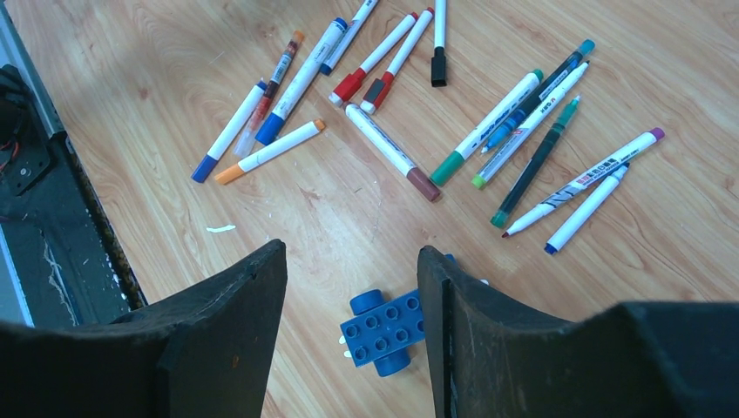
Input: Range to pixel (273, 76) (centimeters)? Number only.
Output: 37.6
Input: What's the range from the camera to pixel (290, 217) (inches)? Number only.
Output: 13.7
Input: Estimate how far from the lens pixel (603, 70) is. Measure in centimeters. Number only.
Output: 29.2
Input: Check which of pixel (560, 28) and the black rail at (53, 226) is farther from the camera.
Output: black rail at (53, 226)
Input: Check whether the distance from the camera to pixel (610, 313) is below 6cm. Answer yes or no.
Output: yes
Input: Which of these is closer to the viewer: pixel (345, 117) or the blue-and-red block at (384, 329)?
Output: blue-and-red block at (384, 329)
